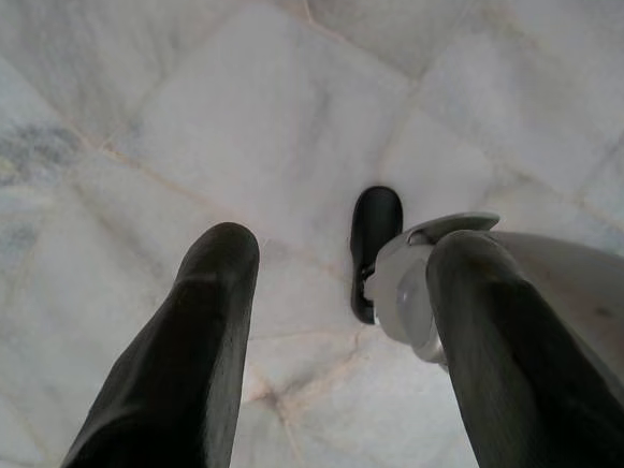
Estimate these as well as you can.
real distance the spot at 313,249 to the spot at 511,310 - 0.577 meters
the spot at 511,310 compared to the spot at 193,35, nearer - the spot at 511,310
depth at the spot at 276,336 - 0.666 meters
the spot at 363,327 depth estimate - 0.656 meters
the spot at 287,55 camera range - 0.613 meters
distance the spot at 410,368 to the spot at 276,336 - 0.210 meters
